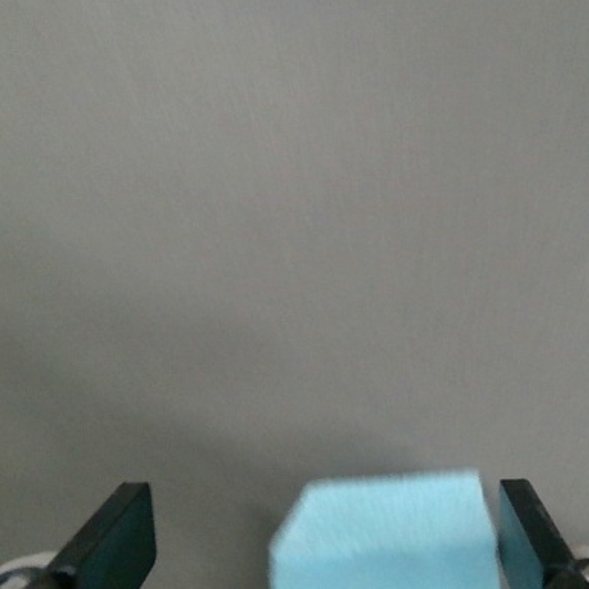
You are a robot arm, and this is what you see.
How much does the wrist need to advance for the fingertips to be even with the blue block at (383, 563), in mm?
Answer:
17
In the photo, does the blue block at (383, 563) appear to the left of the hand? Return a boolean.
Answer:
False
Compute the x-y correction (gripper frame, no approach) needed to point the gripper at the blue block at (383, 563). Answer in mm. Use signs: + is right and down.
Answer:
(16, 22)
